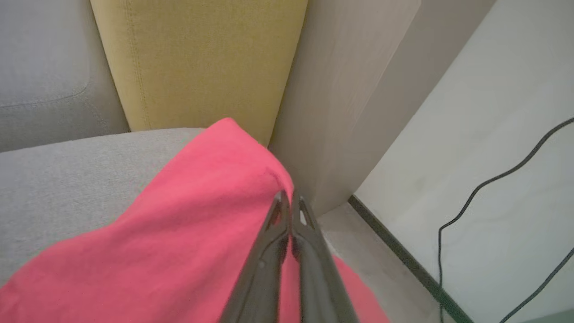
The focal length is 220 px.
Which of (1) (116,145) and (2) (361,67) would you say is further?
(2) (361,67)

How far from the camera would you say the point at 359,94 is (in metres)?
0.40

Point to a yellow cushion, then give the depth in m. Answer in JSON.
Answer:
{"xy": [197, 58], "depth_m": 0.338}

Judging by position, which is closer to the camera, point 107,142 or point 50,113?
point 107,142

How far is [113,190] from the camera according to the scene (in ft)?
0.67

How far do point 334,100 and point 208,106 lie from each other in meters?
0.25

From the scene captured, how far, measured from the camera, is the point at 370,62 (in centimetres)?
37.1

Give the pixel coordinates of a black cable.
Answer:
(493, 179)

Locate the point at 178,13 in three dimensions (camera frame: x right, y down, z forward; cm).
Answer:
(-14.5, -22.2, 28.7)

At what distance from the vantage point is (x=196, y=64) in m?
0.34

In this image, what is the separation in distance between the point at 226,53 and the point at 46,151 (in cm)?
26.7

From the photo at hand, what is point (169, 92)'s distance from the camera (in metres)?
0.36

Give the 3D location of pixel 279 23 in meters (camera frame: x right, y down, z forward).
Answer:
(-0.013, -0.261, 0.365)

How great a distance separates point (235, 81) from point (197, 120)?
102 mm

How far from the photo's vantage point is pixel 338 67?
1.375 feet

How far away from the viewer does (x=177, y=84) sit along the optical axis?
0.36 metres

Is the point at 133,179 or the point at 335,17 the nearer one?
the point at 133,179

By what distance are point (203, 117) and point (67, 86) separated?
22.0 cm

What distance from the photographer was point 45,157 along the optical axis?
0.21 m
